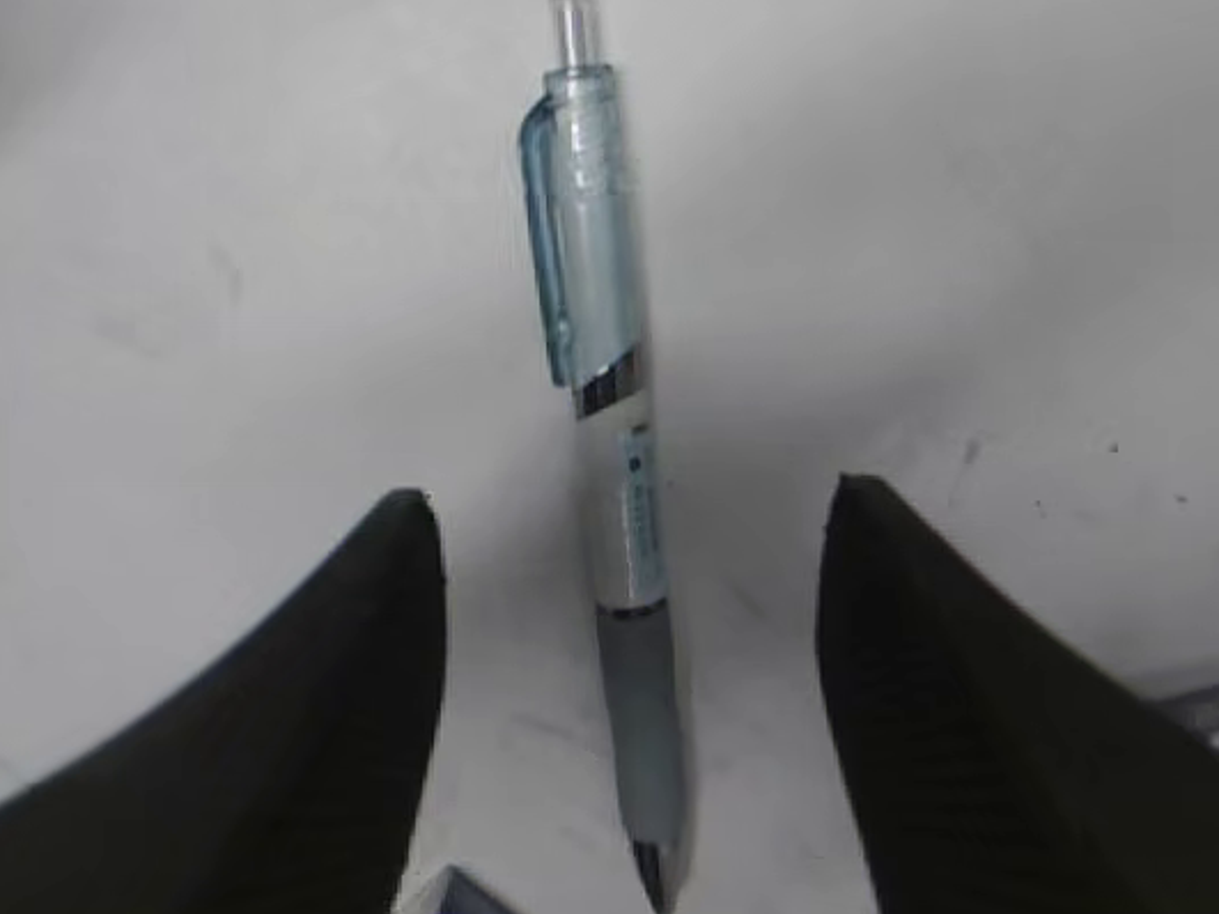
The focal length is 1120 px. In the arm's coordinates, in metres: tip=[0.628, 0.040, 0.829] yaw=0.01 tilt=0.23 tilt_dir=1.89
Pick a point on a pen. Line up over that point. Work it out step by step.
Pen: pixel (607, 425)
Going straight down, the gripper lands at: (650, 451)
Offset right in the image: about -0.006 m
Offset up in the image: about 0.004 m
Image right, in the arm's axes = (cos(yaw), sin(yaw)) = (cos(0.01), sin(0.01)) = (1.000, 0.010)
Image up, in the arm's axes = (-sin(yaw), cos(yaw)) = (-0.010, 1.000)
Move = offset right * image right + offset up * image up = -0.006 * (1.000, 0.010) + 0.004 * (-0.010, 1.000) = (-0.006, 0.004) m
Target = tip + move = (0.628, 0.040) + (-0.006, 0.004) = (0.622, 0.044) m
Distance to move = sqrt((-0.006)^2 + 0.004^2) = 0.007 m
Lined up already (within 0.02 m)? 0.007 < 0.02, so yes
